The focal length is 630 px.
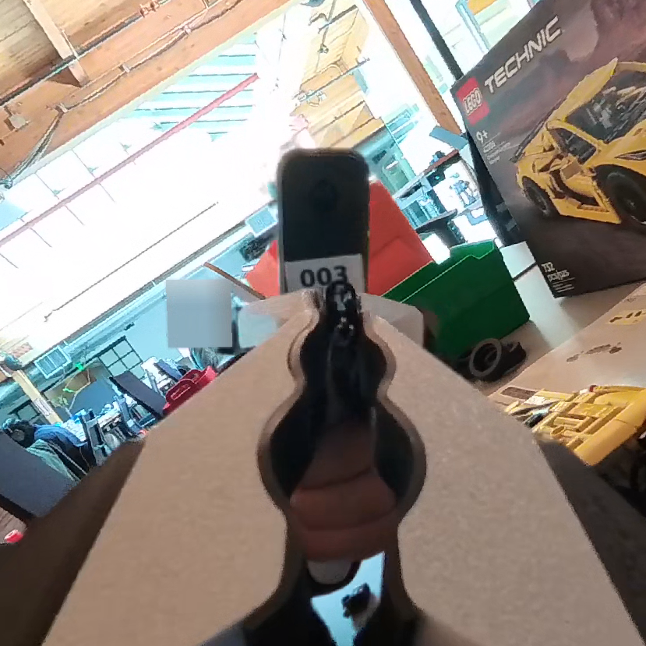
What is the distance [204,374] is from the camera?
3.62 m

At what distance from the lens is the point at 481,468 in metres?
0.09

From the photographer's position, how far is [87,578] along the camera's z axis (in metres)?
0.07

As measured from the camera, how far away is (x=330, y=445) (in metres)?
0.24

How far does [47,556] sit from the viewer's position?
0.247ft

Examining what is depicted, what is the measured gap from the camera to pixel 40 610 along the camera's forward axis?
2.70 inches

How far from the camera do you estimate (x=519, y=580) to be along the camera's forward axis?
2.74 inches

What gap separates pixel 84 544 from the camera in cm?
7.7
